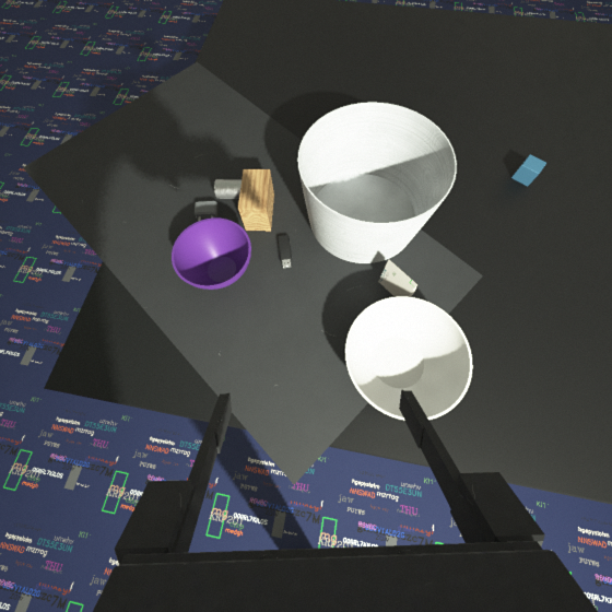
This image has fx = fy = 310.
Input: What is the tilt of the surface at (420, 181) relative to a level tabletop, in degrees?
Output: 83°.
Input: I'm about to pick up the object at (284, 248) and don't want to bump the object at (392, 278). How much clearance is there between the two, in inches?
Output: 5.1 inches.
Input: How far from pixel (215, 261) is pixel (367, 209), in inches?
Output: 9.9 inches.
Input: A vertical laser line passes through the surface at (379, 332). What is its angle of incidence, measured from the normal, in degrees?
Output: 40°.
